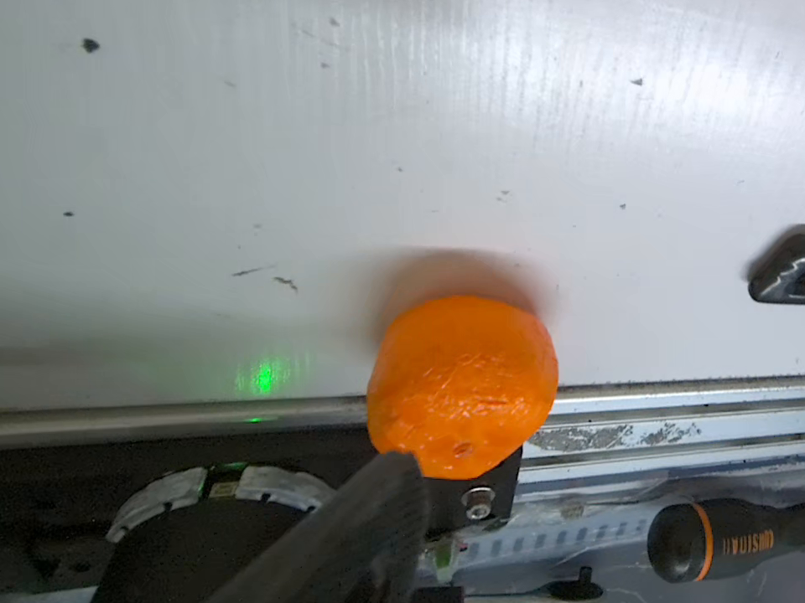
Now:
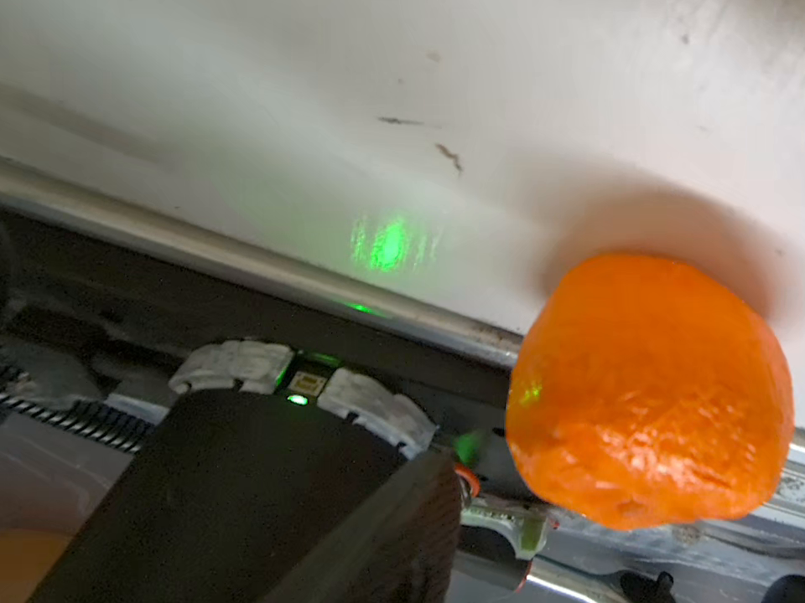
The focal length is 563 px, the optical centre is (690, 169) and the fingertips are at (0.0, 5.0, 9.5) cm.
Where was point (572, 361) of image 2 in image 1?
[391, 369]
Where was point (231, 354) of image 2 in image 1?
[156, 489]
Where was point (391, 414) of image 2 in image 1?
[296, 486]
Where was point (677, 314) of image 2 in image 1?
[453, 320]
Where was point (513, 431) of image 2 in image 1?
[373, 430]
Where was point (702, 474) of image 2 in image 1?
[486, 401]
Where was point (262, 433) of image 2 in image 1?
[195, 533]
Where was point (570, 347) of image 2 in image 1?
[390, 363]
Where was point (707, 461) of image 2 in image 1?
[486, 392]
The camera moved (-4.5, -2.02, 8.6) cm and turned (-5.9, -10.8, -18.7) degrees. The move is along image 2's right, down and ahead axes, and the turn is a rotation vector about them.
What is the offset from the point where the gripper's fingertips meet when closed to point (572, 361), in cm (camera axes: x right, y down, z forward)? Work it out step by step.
In image 1: (391, 369)
Lens distortion: small
Corrected for the turn = (391, 369) rotated by (5.9, 10.8, 18.7) degrees = (486, 215)
Shift in y = 215 − 361 = -146 px
Pixels from centre = 215 − 169 = 46 px
Depth = (focal length × move down − pixels from centre × move ahead) / shift = (563 × (-2.02) − 46 × 8.6) / (-146) = (-1137.26 − 395.6) / (-146) = -1532.86 / (-146) = 10.5 cm
Right of the camera ≈ -2.2 cm
Down from the camera ≈ 3.4 cm
From the fingertips = (right, down, depth) − fingertips = (-2.2, 3.4, 10.5) − (0.0, 5.0, 9.5) = (-2.2, -1.6, 1.0) cm
Between the fingers? no
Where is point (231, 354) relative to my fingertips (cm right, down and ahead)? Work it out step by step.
In image 1: (156, 489)
Lens distortion: small, but non-square pixels can throw off triangulation
Depth ≈ 13.9 cm
Right of the camera ≈ -11.4 cm
Down from the camera ≈ 4.3 cm
From the fingertips = (right, down, depth) − fingertips = (-11.4, 4.3, 13.9) − (0.0, 5.0, 9.5) = (-11.4, -0.7, 4.4) cm
Between the fingers? no
